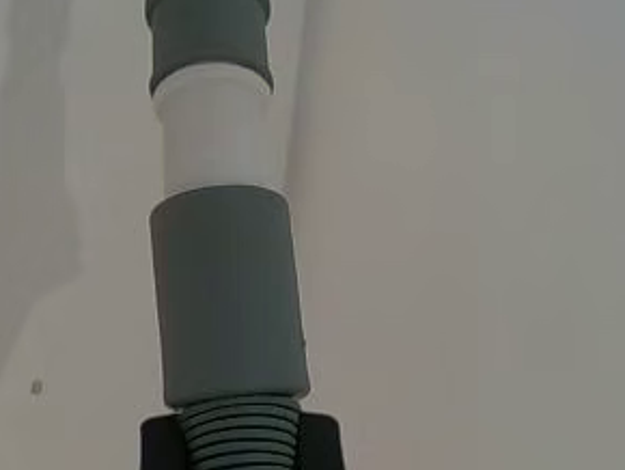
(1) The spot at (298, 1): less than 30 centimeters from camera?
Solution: No.
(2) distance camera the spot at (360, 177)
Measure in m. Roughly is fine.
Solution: 0.42 meters.
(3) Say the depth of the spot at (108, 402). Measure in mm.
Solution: 315 millimeters.
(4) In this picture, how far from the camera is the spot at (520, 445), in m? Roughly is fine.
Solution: 0.40 meters.
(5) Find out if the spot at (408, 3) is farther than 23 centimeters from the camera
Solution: Yes.
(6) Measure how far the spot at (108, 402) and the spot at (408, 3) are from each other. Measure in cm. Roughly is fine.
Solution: 23 centimeters.
